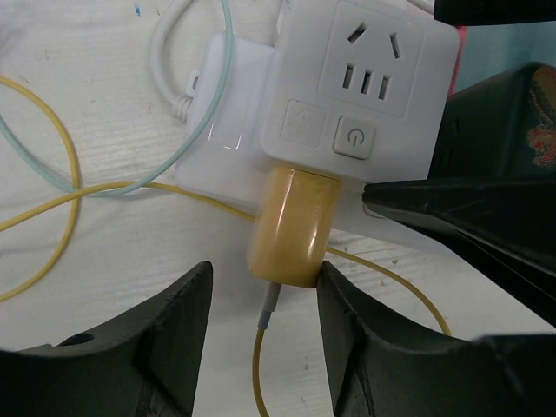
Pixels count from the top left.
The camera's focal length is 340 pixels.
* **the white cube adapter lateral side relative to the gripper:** right
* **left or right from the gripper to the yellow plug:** right
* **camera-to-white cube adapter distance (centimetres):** 11.6
